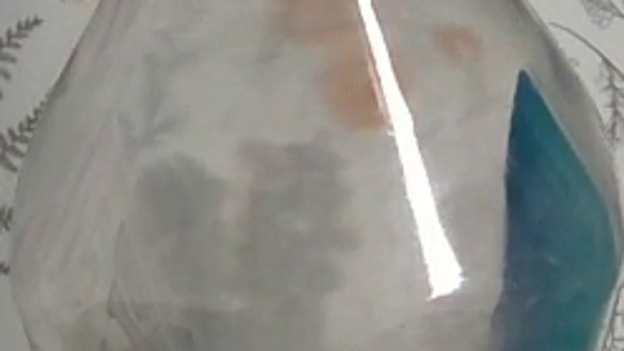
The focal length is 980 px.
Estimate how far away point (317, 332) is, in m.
0.07
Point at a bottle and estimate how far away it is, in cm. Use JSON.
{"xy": [319, 226], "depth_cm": 7.2}
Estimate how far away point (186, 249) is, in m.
0.07
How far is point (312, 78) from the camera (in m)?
0.07
